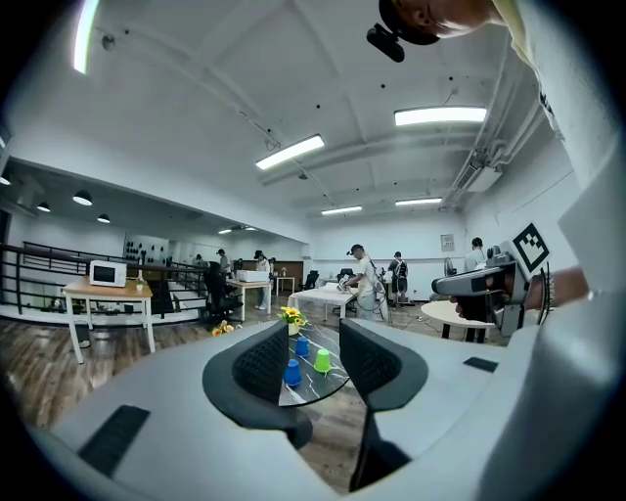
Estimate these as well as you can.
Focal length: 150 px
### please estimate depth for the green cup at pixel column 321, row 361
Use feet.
approx. 1.9 ft

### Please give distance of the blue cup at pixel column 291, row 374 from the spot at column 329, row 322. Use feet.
approx. 9.7 ft

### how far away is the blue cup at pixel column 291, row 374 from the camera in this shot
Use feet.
approx. 1.5 ft

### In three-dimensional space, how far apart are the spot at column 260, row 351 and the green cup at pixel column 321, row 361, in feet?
approx. 2.2 ft

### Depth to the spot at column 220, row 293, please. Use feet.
approx. 7.2 ft

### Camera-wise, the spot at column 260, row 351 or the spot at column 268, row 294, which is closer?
the spot at column 260, row 351

